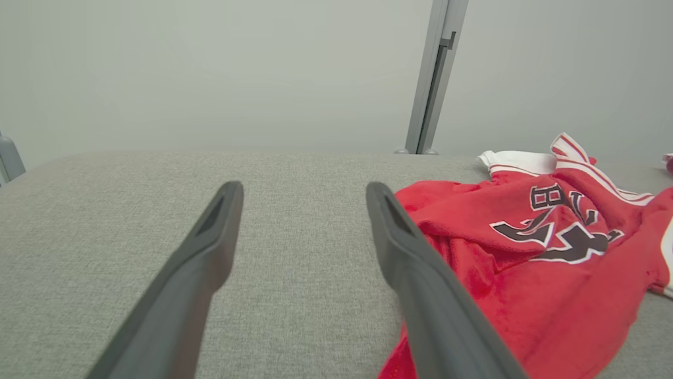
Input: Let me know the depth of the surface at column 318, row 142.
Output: about 759 mm
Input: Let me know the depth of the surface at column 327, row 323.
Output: about 216 mm
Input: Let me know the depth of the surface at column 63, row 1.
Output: about 564 mm
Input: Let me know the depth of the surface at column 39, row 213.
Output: about 298 mm
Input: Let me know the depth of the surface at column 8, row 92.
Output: about 659 mm
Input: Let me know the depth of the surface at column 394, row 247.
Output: about 79 mm
